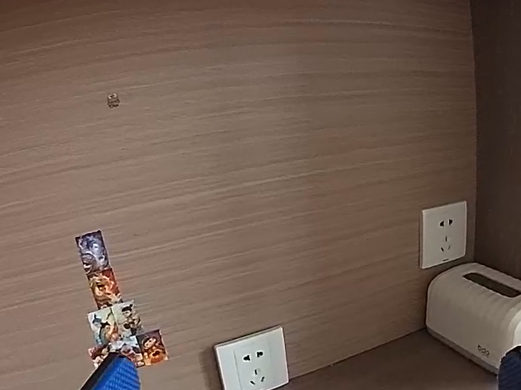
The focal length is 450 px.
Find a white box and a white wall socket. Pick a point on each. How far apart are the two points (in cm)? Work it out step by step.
White box: pixel (483, 312), depth ≈ 52.0 cm
White wall socket: pixel (253, 364), depth ≈ 50.9 cm
Gap across the image ≈ 28.6 cm
Depth gap = 52.0 - 50.9 = 1.1 cm
Distance = √(gap across the image² + depth gap²) = √(28.6² + 1.1²) = 28.6 cm
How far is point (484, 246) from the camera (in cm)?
63.3
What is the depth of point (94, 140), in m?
0.377
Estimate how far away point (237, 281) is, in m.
0.485
